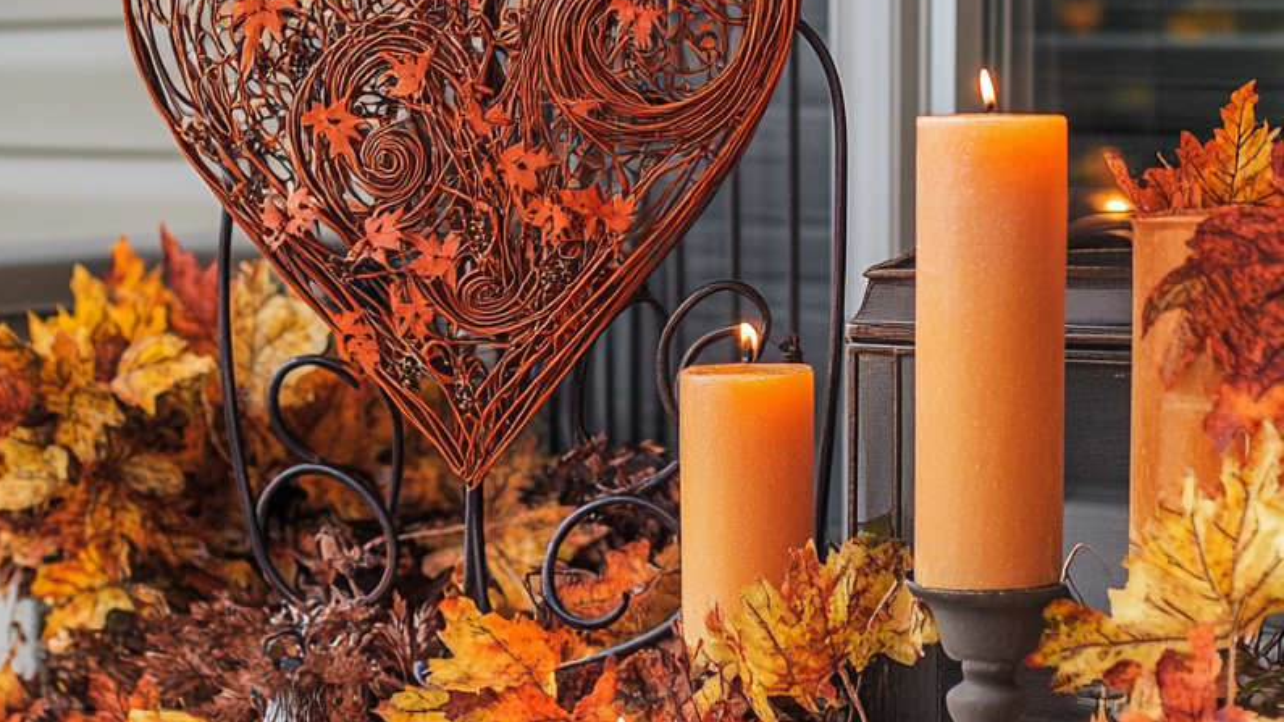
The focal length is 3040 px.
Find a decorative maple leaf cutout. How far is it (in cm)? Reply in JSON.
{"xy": [818, 629], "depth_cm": 140.9}
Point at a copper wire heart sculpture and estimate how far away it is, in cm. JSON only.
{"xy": [474, 16], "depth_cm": 155.8}
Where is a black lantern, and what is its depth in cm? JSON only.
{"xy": [1081, 506], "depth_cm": 145.6}
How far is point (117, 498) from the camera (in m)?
1.78
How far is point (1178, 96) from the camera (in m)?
1.97
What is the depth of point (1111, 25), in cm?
199.2
